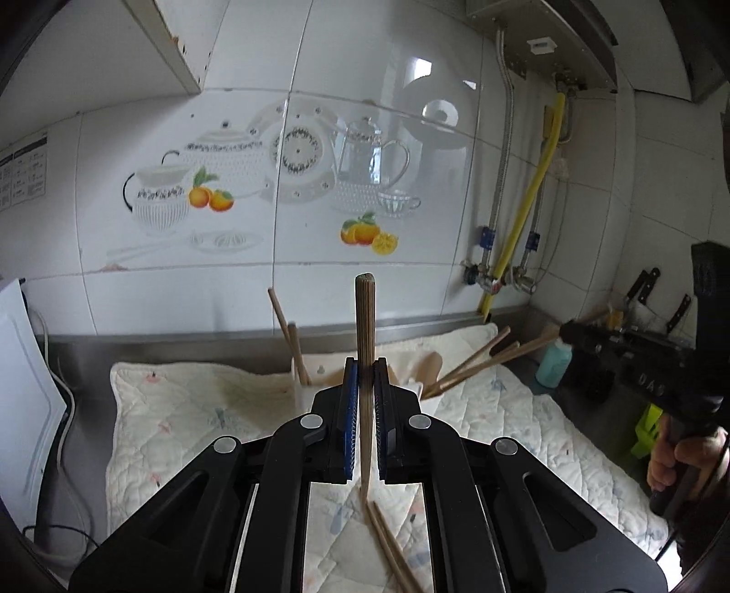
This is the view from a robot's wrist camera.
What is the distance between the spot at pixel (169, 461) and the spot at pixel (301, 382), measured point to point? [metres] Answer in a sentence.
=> Measured in 3D, the distance from the spot at pixel (169, 461) to the spot at pixel (301, 382) is 0.248 metres.
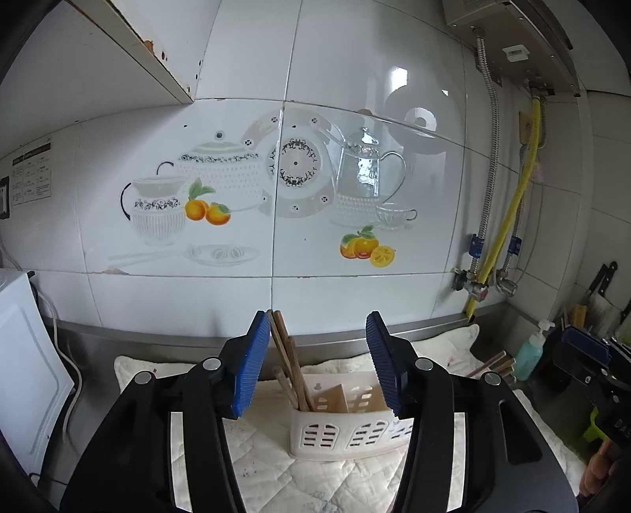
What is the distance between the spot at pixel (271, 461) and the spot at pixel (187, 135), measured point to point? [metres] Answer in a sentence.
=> Measured in 3D, the distance from the spot at pixel (271, 461) to the spot at pixel (187, 135) is 0.469 metres.
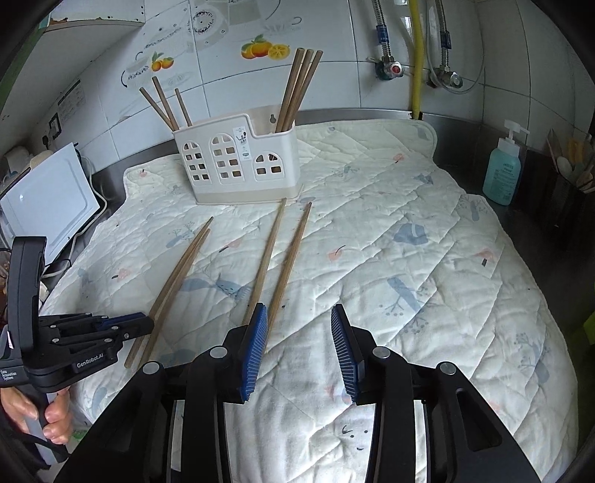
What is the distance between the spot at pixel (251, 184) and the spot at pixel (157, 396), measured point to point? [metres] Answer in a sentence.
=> Measured in 3D, the distance from the spot at pixel (251, 184) to the spot at pixel (157, 396) is 0.321 metres.
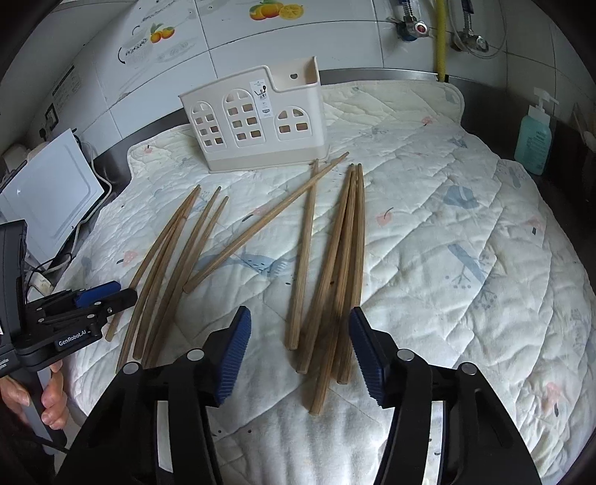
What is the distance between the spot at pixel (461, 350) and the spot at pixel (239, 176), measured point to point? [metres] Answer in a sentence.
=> Measured in 3D, the distance from the spot at pixel (461, 350) to the spot at pixel (239, 176) is 0.319 metres.
